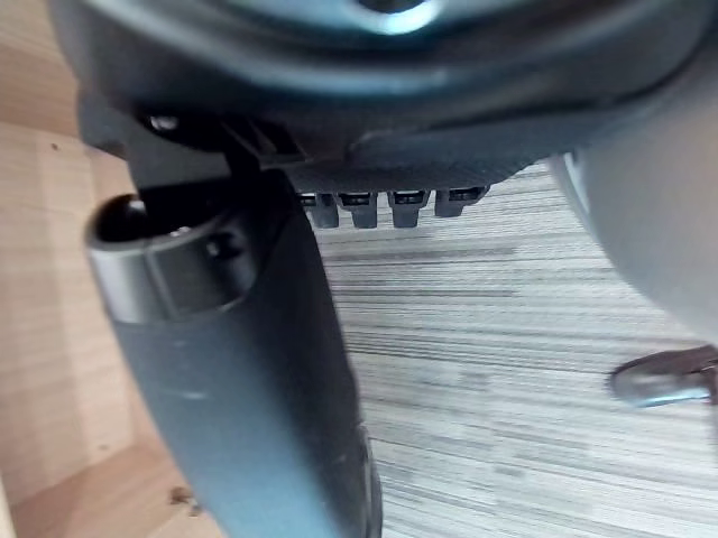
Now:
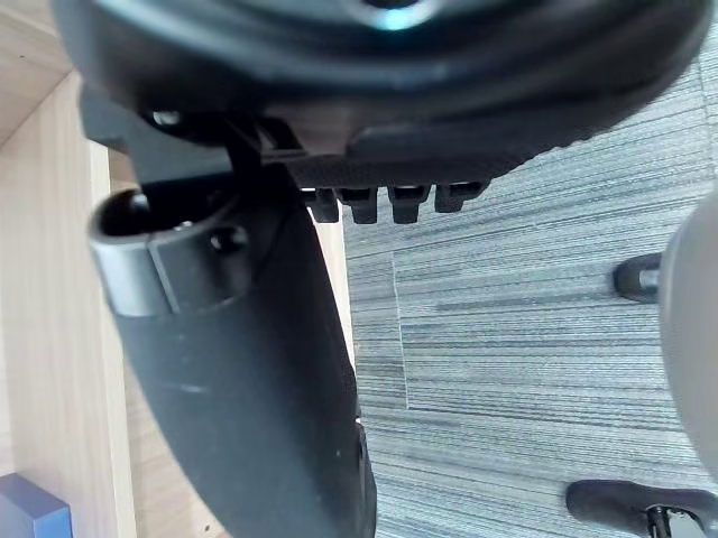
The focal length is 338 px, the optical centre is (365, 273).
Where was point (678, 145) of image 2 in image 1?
hidden
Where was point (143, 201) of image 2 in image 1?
on the gripper
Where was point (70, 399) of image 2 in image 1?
out of view
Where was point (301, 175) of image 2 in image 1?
on the gripper
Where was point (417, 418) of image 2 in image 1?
hidden
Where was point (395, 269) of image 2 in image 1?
hidden
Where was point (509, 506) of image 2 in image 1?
hidden
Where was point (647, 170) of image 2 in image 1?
hidden
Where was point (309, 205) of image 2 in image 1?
on the gripper
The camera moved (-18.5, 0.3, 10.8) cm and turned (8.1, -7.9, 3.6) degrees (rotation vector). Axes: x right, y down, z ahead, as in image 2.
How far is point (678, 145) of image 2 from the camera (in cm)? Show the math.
Same point in image 1: hidden, so can't triangulate
Depth ≈ 46.2 cm
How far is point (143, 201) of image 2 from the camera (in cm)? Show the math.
Same point in image 1: it moves with the camera, so can't triangulate
Depth ≈ 5.6 cm
